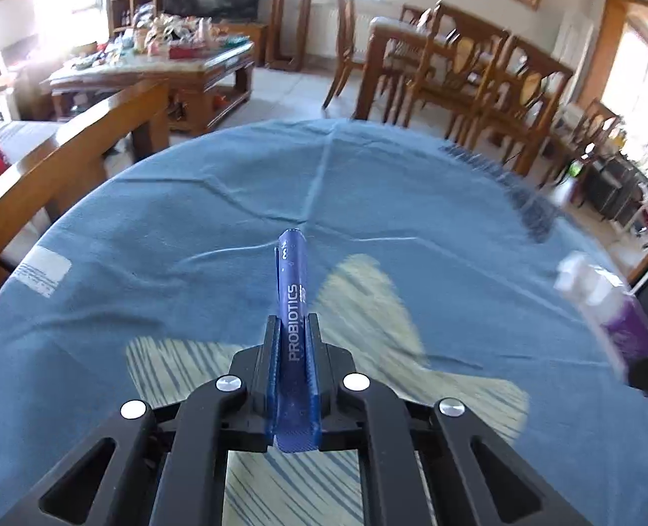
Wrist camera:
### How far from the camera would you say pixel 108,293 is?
~0.136 m

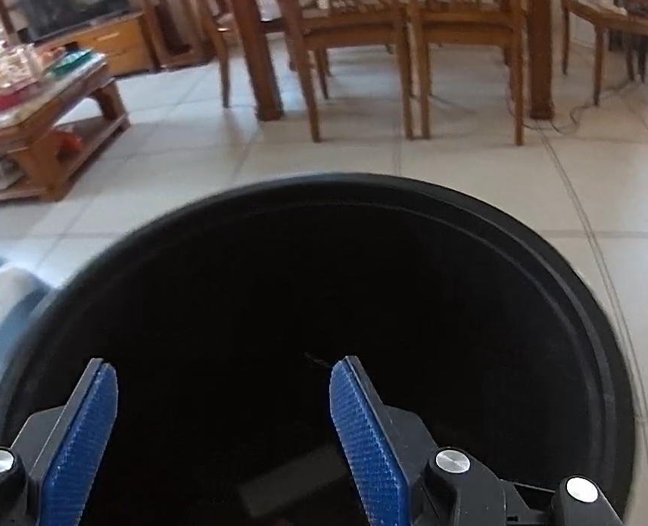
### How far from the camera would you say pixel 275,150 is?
~1.891 m

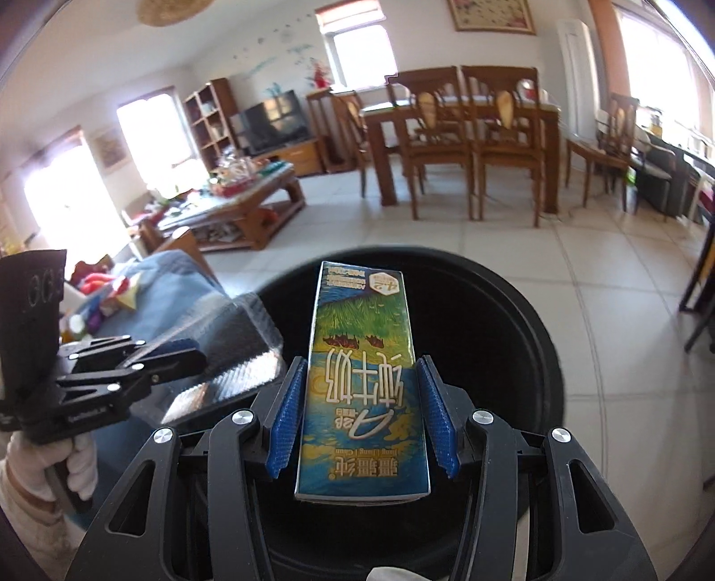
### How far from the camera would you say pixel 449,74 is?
~1.057 m

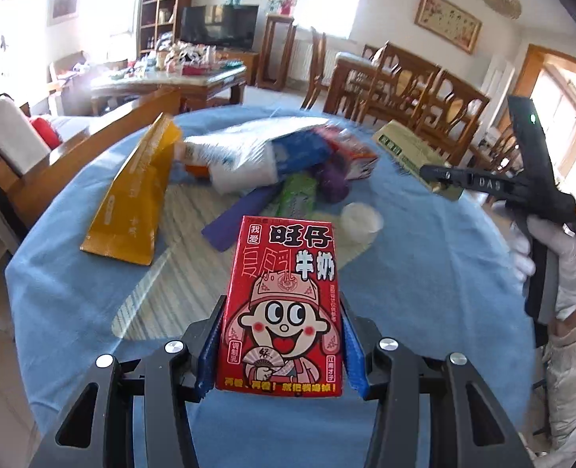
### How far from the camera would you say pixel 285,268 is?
~0.090 m

